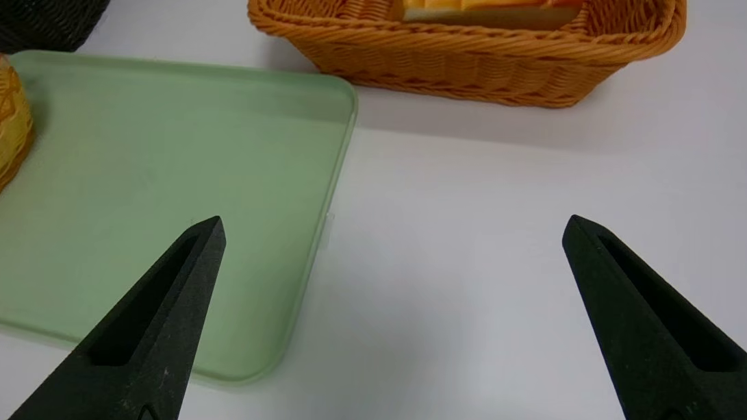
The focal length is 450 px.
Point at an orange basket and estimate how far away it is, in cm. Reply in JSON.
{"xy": [474, 62], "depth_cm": 32.3}
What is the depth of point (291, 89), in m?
0.402
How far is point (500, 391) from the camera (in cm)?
27.4
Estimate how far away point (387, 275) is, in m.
0.316
